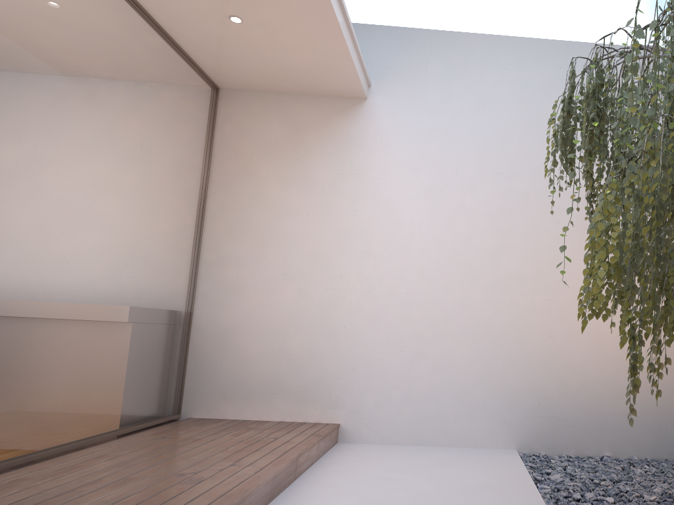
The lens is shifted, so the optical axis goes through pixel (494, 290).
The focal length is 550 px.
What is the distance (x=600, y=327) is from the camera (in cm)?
423

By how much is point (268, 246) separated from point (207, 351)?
873 millimetres

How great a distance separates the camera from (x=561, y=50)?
14.4 ft

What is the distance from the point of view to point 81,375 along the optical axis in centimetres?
290

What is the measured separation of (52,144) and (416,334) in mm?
2387

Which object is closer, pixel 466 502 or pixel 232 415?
pixel 466 502

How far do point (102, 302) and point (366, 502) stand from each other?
1.85 metres

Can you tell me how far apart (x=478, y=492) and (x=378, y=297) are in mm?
1779

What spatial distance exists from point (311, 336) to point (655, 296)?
3124mm

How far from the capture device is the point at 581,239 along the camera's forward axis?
4.28m

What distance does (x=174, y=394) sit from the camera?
3.88 m

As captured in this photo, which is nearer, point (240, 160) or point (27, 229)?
point (27, 229)

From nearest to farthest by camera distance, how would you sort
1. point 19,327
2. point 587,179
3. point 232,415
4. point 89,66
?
1. point 587,179
2. point 19,327
3. point 89,66
4. point 232,415

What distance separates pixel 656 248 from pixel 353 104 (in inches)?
133

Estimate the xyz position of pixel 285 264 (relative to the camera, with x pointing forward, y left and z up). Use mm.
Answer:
(4113, 1546, 193)

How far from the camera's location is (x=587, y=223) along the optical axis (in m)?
4.29

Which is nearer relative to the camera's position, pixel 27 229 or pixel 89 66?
pixel 27 229

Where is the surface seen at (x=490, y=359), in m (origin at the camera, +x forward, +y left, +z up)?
(4.16, 0.01, -0.52)

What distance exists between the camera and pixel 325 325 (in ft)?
13.4

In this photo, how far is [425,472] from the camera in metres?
3.29

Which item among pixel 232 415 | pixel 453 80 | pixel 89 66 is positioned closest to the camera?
pixel 89 66

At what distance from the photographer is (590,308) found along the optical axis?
62.1 inches

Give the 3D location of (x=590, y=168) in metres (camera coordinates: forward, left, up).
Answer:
(2.06, -0.35, 0.45)
